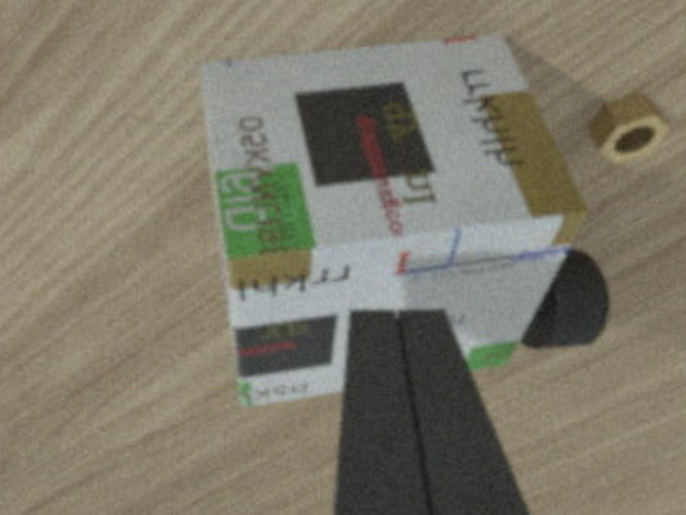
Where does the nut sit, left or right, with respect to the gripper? right
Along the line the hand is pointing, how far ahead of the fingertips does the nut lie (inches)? 3.1
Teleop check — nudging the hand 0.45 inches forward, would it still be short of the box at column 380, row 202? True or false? True
